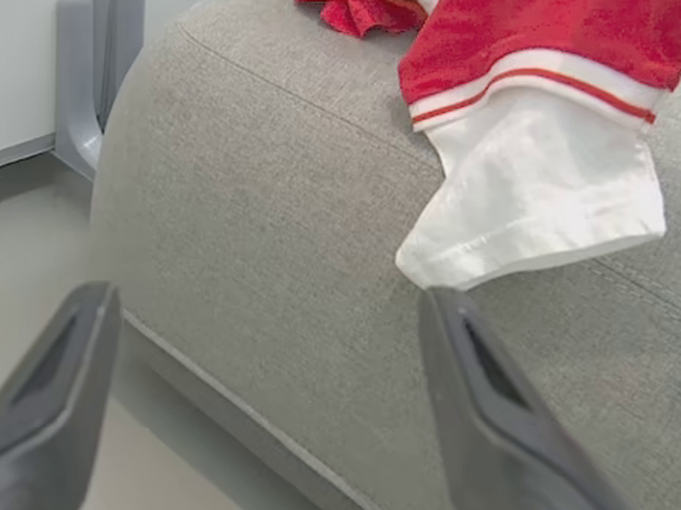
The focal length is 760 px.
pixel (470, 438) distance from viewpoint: 3 in
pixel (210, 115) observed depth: 17 in
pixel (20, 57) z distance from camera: 27 in
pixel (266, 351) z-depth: 18 in
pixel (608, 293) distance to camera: 14 in
